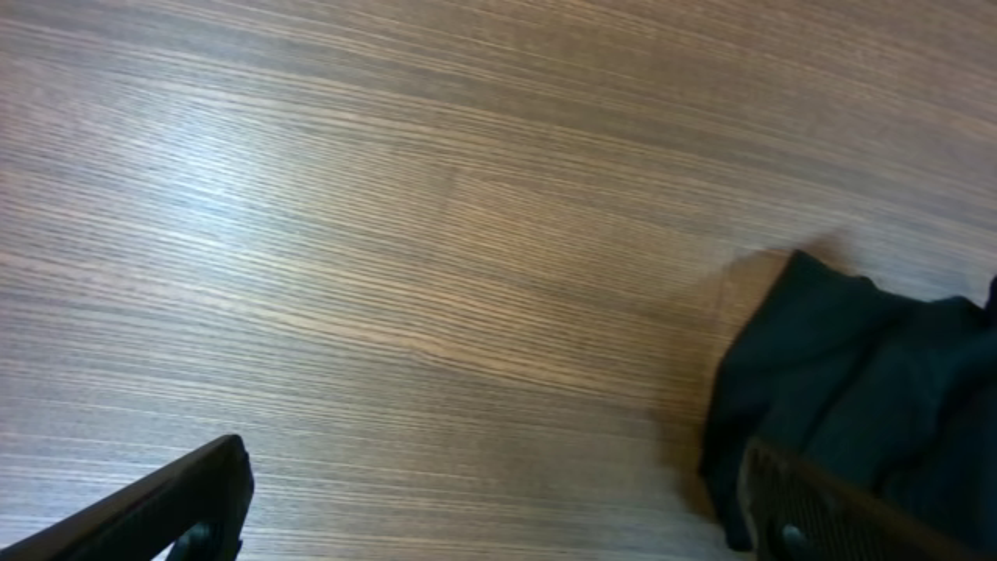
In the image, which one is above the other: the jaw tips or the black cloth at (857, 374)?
The black cloth at (857, 374).

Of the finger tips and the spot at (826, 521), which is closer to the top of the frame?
The finger tips.

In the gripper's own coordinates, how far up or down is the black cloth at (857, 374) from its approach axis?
9.8 cm down.

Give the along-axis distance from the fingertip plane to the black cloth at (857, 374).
15.9 cm.

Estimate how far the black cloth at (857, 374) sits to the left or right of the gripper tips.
20.1 cm to the right.

